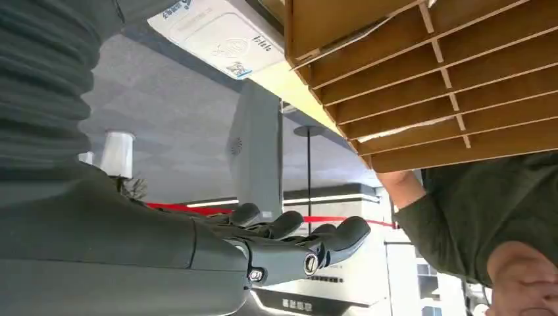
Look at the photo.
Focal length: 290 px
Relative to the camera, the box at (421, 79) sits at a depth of 9.0 in.
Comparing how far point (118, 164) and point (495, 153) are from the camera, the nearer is point (495, 153).
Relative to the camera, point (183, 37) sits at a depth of 10.2 in.
